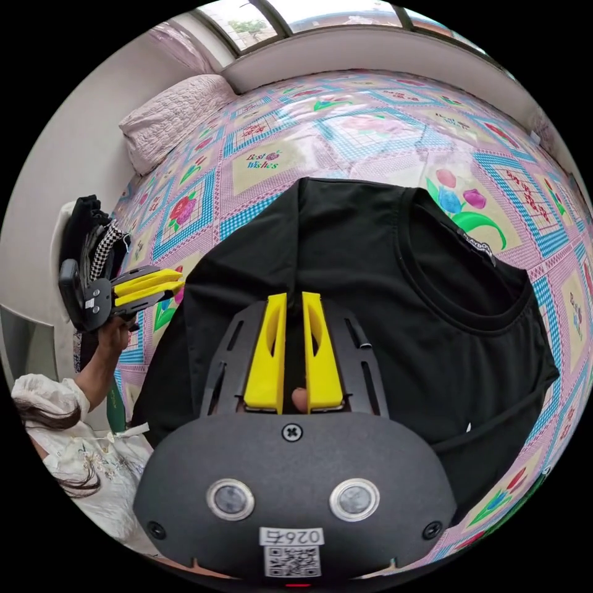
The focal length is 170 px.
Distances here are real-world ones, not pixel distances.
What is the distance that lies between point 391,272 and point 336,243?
61 millimetres

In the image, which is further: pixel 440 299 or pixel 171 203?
pixel 171 203

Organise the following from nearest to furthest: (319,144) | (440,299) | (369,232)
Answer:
1. (440,299)
2. (369,232)
3. (319,144)

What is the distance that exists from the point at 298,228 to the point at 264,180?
0.450 feet

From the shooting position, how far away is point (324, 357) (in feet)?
0.251

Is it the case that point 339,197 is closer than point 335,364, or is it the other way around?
point 335,364

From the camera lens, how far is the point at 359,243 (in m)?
0.155

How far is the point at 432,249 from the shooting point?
0.420ft

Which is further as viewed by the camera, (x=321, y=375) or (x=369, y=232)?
(x=369, y=232)

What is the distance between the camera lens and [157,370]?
0.210 meters

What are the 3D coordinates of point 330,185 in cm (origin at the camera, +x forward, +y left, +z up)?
(18.3, -4.3, 14.2)

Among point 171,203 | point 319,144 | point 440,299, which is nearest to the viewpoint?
point 440,299

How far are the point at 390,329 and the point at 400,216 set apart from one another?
11.3 cm

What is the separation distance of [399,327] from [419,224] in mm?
106

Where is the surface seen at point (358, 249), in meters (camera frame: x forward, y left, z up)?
(0.154, -0.059, 0.048)

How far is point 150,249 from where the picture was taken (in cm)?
34.2

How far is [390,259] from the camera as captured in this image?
140 millimetres

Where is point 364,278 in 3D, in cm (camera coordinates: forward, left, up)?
(14.1, -5.9, 1.9)

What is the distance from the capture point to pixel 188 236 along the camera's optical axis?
27.2cm

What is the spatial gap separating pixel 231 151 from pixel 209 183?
0.123 m

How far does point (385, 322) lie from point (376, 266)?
5.0 cm

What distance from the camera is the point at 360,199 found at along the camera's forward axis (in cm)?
16.5

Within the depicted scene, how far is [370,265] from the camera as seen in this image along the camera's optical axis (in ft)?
0.476
